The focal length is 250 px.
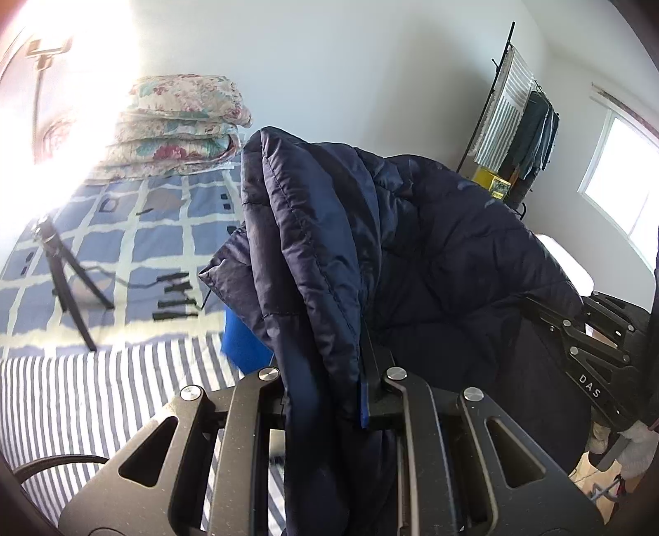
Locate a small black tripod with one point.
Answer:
[60, 274]

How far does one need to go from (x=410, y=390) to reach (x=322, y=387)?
3.0 cm

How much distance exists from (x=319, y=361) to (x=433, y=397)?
0.041 metres

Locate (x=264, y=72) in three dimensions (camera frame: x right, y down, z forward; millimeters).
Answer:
(-297, -886, 872)

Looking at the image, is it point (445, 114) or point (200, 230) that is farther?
point (445, 114)

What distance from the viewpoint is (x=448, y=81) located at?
3.680 feet

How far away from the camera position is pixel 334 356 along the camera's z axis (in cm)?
8.2

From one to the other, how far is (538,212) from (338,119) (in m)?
2.522

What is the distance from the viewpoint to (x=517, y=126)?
1.338m

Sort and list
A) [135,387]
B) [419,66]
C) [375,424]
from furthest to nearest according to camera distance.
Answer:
[419,66]
[135,387]
[375,424]

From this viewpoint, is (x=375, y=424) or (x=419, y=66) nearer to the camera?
(x=375, y=424)

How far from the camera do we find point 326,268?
90mm

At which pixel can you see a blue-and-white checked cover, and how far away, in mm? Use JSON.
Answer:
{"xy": [136, 247], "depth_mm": 426}

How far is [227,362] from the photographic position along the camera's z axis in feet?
1.063

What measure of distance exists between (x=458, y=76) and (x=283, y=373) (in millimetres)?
1804

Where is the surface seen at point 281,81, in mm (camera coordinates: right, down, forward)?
(-227, -867, 930)

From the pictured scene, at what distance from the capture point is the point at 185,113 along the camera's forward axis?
53.7 cm

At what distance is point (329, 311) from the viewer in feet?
0.277

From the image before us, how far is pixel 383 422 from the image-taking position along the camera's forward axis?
66mm
